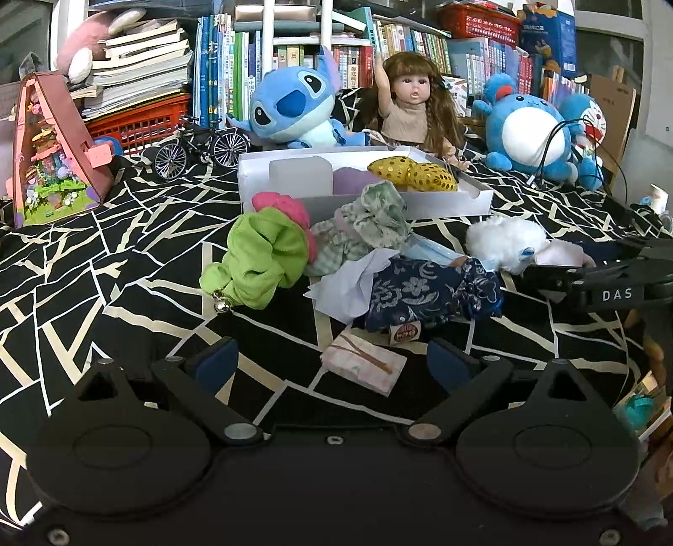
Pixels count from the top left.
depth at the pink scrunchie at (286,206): 20 cm
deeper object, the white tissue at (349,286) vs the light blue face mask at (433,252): The light blue face mask
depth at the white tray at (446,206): 34 cm
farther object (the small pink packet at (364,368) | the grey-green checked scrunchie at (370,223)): The grey-green checked scrunchie
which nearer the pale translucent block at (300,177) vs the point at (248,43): The pale translucent block at (300,177)
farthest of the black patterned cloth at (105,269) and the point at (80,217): The point at (80,217)
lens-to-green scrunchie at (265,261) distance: 18 cm
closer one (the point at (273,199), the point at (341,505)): The point at (341,505)
